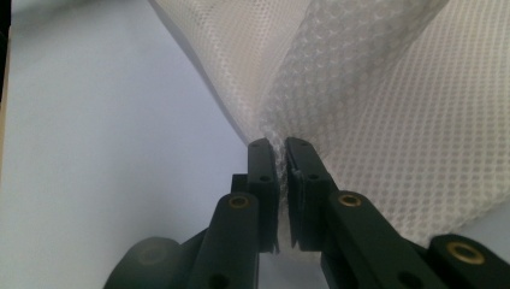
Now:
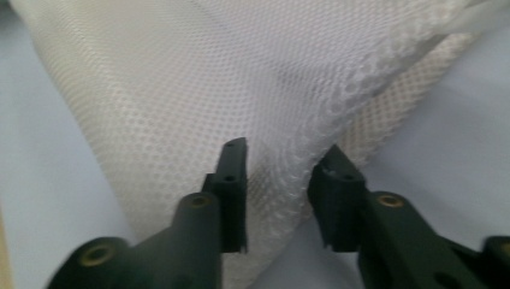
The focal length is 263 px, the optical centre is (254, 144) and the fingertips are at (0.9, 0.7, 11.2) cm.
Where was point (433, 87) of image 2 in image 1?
[502, 207]
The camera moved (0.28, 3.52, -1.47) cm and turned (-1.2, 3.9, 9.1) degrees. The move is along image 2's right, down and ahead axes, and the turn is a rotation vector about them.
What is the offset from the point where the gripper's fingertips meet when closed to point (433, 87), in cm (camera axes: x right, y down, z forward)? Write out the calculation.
Match in image 1: (502, 207)
Lens distortion: small
Without the rotation = (502, 207) rotated by (1.2, -3.9, -9.1) degrees = (475, 162)
Shift in y = 162 - 87 = 75 px
Pixels from centre = 162 - 144 = 18 px
Depth = (focal length * move down - pixels from centre * move ahead) / shift = (263 * 3.52 - 18 * (-1.47)) / 75 = (925.76 - (-26.46)) / 75 = 952.22 / 75 = 12.7 cm
Right of the camera ~ 8.8 cm
Down from the camera ~ -2.8 cm
From the fingertips = (right, down, depth) - fingertips = (8.8, -2.8, 12.7) - (0.9, 0.7, 11.2) = (7.9, -3.5, 1.5) cm
Would closing now pinch that exact spot? no
